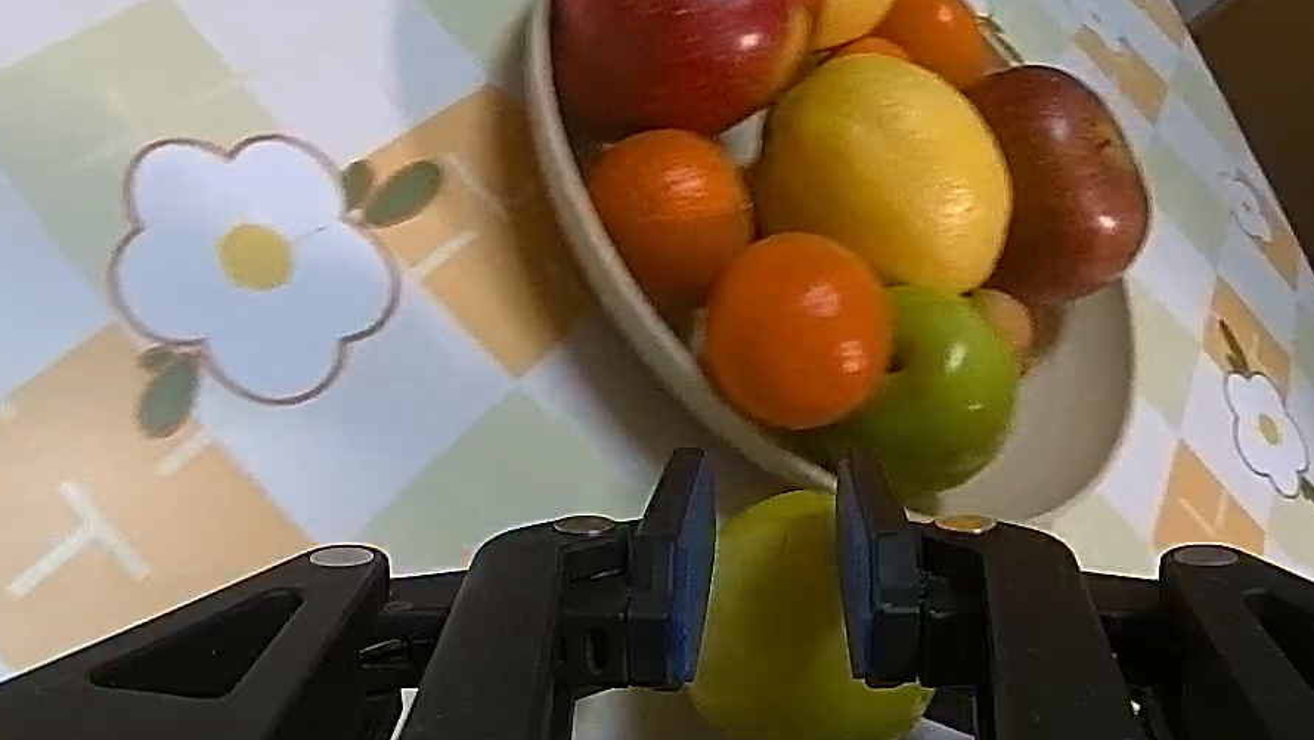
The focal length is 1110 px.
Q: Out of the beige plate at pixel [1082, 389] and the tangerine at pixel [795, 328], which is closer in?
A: The tangerine is closest.
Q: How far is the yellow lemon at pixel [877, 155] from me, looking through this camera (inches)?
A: I'd estimate 9.3 inches.
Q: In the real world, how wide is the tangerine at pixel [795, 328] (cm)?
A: Somewhere near 3.5 centimetres.
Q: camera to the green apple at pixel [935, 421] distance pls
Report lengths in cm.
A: It's 21.8 centimetres away.
